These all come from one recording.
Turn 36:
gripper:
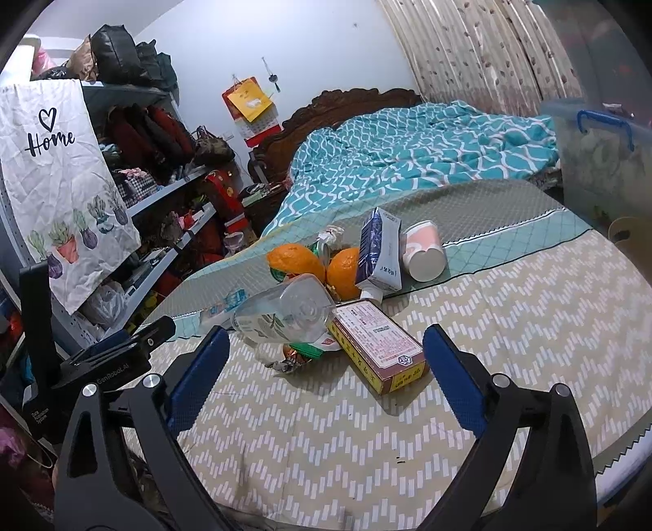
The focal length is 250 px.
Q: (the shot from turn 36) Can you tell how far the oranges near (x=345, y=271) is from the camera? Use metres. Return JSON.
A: {"value_m": 0.358}
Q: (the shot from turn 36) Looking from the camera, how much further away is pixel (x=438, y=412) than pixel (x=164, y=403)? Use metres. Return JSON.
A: {"value_m": 0.115}
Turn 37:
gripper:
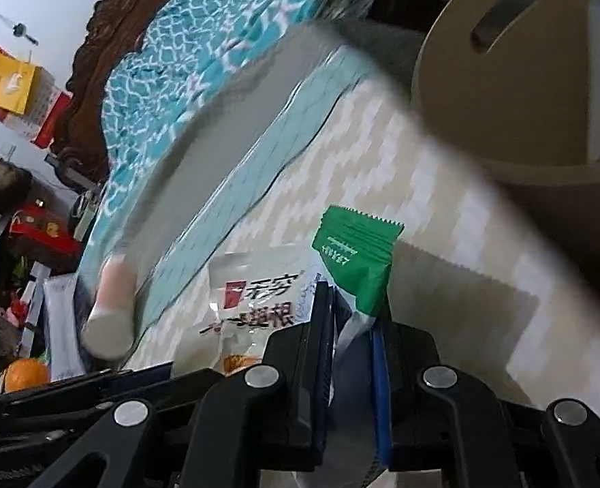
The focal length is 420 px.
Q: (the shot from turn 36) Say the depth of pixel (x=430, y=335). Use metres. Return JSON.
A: {"value_m": 0.105}
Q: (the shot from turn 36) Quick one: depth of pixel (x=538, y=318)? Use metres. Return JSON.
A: {"value_m": 0.192}
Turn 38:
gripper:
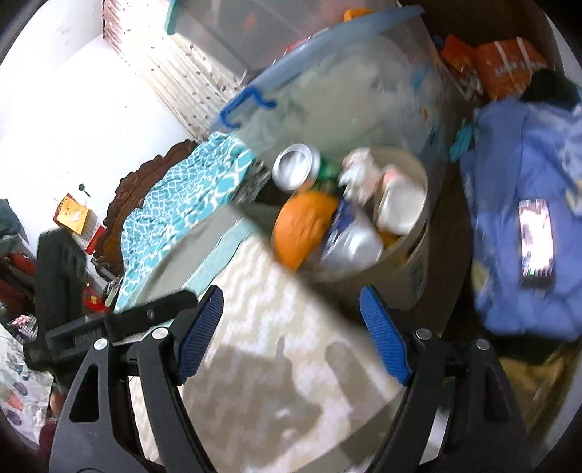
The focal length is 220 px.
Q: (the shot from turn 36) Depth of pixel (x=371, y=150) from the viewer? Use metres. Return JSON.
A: {"value_m": 1.413}
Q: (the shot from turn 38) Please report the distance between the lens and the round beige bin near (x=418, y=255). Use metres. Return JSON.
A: {"value_m": 0.225}
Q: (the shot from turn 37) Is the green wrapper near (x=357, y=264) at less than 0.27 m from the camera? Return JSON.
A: {"value": true}
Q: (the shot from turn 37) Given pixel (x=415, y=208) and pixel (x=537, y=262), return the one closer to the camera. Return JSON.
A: {"value": "pixel (x=537, y=262)"}
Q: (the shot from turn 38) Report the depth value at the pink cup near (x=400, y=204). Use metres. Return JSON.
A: {"value_m": 0.209}
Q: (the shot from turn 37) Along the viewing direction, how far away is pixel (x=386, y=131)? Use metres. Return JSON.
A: {"value_m": 0.199}
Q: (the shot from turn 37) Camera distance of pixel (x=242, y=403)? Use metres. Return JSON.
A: {"value_m": 0.078}
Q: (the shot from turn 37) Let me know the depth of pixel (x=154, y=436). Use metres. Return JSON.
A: {"value_m": 0.072}
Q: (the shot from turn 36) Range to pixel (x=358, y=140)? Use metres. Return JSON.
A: {"value_m": 1.798}
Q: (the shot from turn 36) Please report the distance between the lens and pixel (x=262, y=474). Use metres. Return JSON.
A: {"value_m": 0.176}
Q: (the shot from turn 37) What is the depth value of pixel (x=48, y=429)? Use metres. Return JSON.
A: {"value_m": 0.114}
